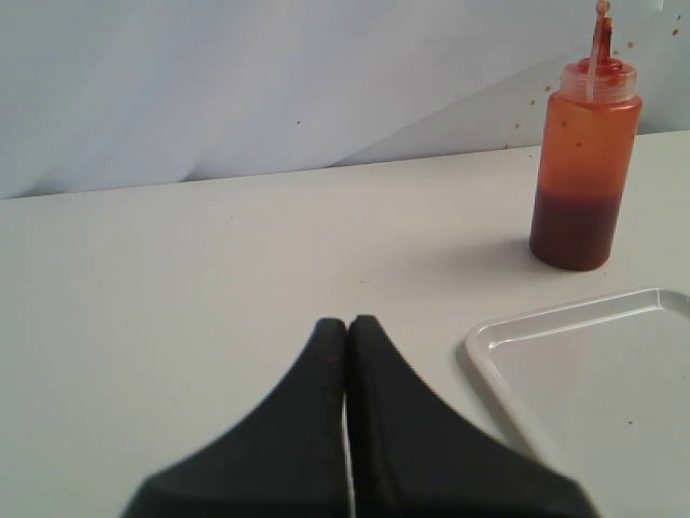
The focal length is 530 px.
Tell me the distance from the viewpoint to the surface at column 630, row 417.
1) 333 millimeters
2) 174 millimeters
1)
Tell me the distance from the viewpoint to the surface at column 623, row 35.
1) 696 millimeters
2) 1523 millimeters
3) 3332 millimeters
1)
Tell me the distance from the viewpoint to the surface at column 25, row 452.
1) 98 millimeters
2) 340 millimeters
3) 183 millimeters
2)
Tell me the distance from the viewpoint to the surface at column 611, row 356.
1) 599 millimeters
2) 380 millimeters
2)
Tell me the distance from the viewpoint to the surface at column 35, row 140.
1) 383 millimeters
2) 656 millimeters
2)
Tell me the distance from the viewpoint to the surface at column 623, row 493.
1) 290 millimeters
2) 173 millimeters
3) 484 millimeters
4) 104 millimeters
1)
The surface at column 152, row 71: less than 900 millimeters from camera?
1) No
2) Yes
2)
